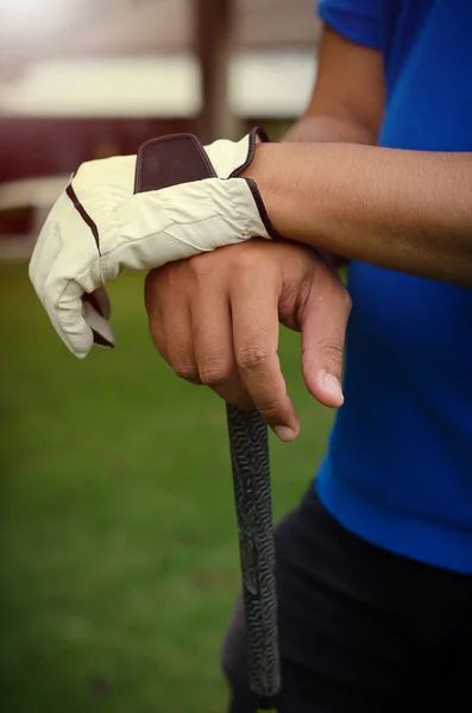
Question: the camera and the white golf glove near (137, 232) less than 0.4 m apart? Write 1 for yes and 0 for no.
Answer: 0

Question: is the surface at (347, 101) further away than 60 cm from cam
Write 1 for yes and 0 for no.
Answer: 1

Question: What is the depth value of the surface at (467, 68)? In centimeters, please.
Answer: 91.7 cm

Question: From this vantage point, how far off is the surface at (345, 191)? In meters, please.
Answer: 0.802 m

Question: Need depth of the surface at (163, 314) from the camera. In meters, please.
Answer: 0.841 m

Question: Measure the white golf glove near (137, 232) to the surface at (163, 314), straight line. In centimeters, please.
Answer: 5.8 cm

